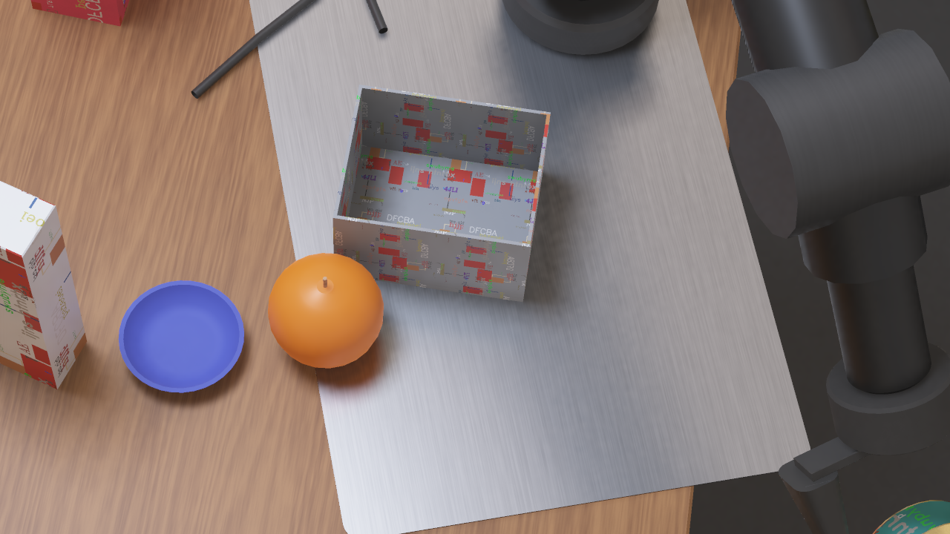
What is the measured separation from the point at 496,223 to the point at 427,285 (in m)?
0.06

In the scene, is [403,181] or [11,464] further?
[403,181]

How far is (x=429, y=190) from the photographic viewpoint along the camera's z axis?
1582 millimetres

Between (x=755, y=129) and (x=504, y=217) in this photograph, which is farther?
(x=504, y=217)

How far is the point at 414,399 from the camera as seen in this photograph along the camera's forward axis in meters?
1.51

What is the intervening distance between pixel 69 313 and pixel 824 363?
974 mm

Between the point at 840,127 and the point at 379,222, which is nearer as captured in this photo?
the point at 840,127

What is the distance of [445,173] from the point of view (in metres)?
1.59

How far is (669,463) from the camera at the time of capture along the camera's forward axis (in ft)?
4.93

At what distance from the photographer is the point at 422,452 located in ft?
4.92

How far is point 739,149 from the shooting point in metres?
1.23

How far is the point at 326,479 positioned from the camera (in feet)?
4.88

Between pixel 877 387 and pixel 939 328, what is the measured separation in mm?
1035

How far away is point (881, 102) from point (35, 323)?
0.54 meters

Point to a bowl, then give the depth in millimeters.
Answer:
[181,336], 1525 millimeters

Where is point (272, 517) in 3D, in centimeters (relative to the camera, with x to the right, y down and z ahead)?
(-12.4, 15.3, 147.5)

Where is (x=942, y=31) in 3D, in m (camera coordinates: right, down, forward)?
(0.471, -0.238, 2.434)

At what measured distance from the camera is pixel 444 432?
1.50 metres
